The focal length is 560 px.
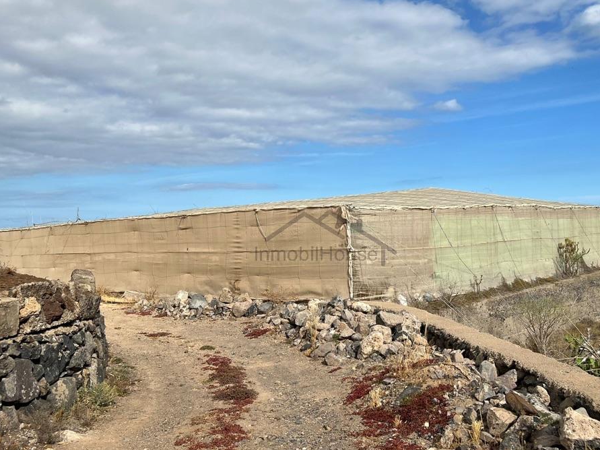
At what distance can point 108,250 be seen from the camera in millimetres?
17130

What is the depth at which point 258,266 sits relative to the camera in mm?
13034

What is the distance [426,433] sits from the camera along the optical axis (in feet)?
16.5

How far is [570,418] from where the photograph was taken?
403 centimetres

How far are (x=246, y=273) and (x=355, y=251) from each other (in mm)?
3164

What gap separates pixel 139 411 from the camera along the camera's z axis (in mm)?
6412

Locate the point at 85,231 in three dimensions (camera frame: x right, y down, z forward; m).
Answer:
(-6.77, 0.21, 17.91)

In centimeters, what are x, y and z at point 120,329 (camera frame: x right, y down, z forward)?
(-369, 217, 1163)

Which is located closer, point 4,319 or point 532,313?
point 4,319

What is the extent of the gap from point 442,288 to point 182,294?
615cm

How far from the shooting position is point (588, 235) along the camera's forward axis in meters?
17.7

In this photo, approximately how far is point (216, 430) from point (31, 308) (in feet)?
7.48

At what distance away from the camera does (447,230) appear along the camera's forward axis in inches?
495

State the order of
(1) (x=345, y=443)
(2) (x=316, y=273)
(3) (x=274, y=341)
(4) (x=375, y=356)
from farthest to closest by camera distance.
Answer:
(2) (x=316, y=273), (3) (x=274, y=341), (4) (x=375, y=356), (1) (x=345, y=443)

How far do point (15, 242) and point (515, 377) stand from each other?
768 inches

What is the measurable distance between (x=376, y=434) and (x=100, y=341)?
13.0 feet

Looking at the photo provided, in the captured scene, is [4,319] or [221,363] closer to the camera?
[4,319]

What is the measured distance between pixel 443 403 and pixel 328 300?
6.16m

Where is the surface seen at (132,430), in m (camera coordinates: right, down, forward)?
(-1.74, 2.13, 5.81)

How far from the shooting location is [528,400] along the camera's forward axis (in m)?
4.83

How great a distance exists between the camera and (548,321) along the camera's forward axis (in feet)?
31.7

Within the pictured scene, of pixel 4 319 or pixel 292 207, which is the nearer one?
pixel 4 319

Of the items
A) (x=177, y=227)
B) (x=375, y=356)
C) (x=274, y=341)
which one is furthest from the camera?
(x=177, y=227)
